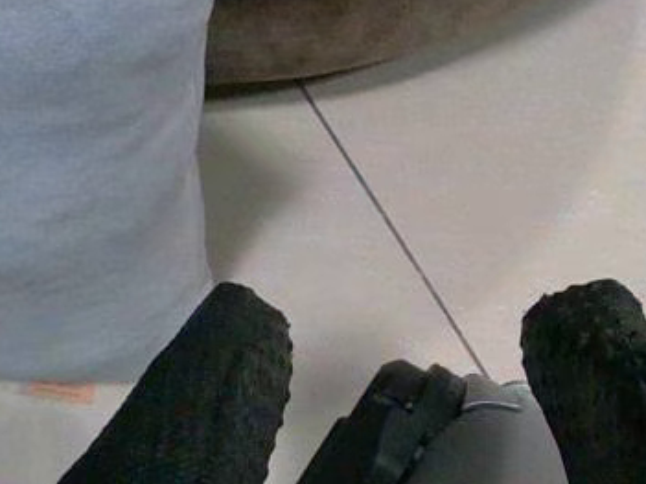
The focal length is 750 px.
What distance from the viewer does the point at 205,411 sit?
0.231 feet

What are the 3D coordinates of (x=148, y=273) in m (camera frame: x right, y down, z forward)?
(-0.075, 0.014, 0.320)

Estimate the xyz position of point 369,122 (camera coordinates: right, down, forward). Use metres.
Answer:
(0.036, -0.093, 0.581)

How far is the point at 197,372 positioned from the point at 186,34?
0.16m

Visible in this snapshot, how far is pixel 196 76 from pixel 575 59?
1.565ft

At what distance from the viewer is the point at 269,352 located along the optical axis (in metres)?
0.09

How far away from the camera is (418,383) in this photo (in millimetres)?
208

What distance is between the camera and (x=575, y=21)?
644 millimetres

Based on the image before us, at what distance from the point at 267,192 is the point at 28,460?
247 millimetres

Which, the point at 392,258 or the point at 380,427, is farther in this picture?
the point at 392,258

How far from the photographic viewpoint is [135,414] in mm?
71

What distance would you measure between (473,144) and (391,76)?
0.09 m

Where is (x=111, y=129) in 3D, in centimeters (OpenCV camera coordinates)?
(-6.3, -3.3, 22.4)

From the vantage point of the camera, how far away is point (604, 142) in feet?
2.00

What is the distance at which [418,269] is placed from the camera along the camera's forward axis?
21.83 inches

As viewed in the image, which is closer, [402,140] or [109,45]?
[109,45]

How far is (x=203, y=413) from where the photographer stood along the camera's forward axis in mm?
70

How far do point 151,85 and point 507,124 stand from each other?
1.420ft

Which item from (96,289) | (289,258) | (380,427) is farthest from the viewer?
(289,258)

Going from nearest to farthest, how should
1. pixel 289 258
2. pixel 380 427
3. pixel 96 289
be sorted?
pixel 380 427
pixel 96 289
pixel 289 258

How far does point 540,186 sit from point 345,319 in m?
0.20

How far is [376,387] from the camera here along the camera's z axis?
0.21m

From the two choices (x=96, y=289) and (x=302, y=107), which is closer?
(x=96, y=289)
